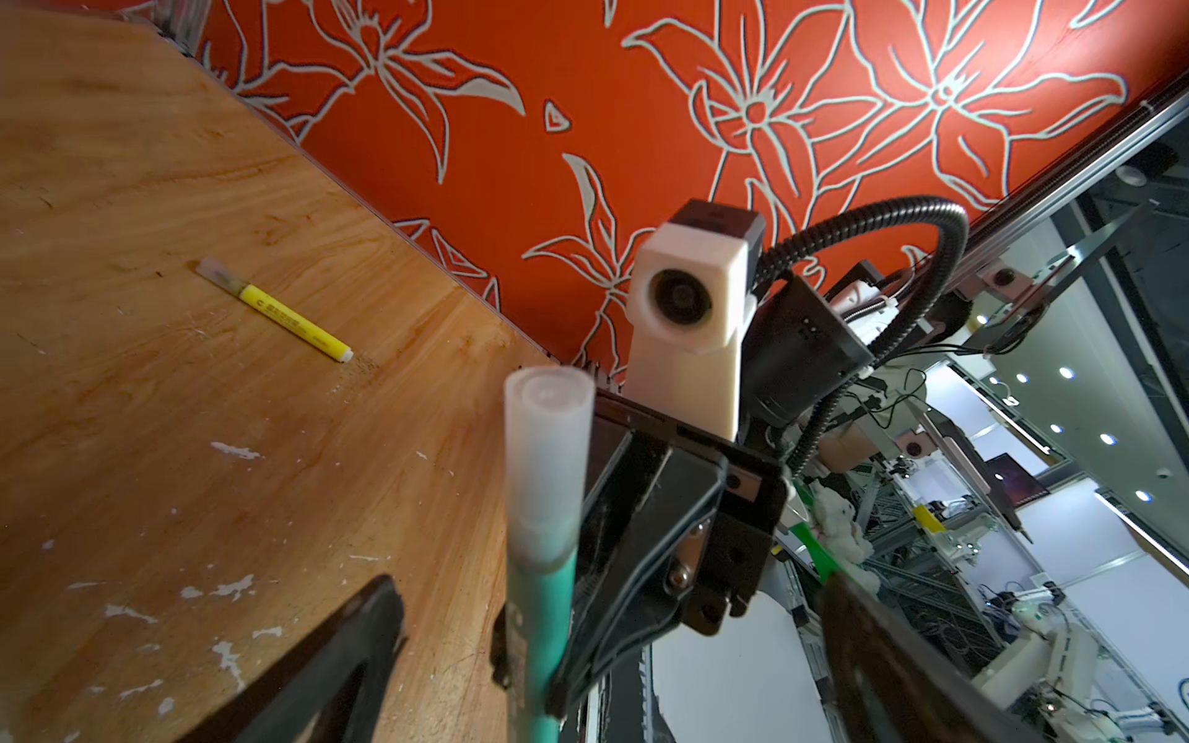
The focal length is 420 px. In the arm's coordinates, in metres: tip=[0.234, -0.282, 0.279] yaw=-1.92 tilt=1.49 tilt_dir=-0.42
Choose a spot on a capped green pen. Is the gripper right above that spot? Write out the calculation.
Capped green pen: at (537, 630)
Going straight down, the gripper lands at: (568, 622)
Gap right in the image ≈ -0.009 m
Gap up in the image ≈ -0.004 m
Image right, in the arm's axes = (cos(yaw), sin(yaw)) = (cos(-1.92), sin(-1.92)) = (-0.342, -0.940)
Image up, in the arm's axes = (-sin(yaw), cos(yaw)) = (0.940, -0.342)
Move = gap right · image right + gap up · image up = -0.009 · (-0.342, -0.940) + (-0.004) · (0.940, -0.342) = (-0.001, 0.010) m
New position = tip + move = (0.234, -0.282) + (-0.001, 0.010) = (0.233, -0.272) m
Length of the move = √((-0.001)² + 0.010²) = 0.010 m
Lined up (within 0.02 m)? 0.010 < 0.02, so yes
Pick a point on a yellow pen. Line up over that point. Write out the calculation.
Yellow pen: at (293, 319)
Going straight down, the gripper lands at: (568, 622)
Gap right in the image ≈ -0.163 m
Gap up in the image ≈ 0.292 m
Image right, in the arm's axes = (cos(yaw), sin(yaw)) = (cos(-1.92), sin(-1.92)) = (-0.342, -0.940)
Image up, in the arm's axes = (-sin(yaw), cos(yaw)) = (0.940, -0.342)
Move = gap right · image right + gap up · image up = -0.163 · (-0.342, -0.940) + 0.292 · (0.940, -0.342) = (0.330, 0.053) m
New position = tip + move = (0.234, -0.282) + (0.330, 0.053) = (0.564, -0.229) m
Length of the move = √(0.330² + 0.053²) = 0.334 m
Lined up already (within 0.02 m)? 0.334 ≥ 0.02, so no
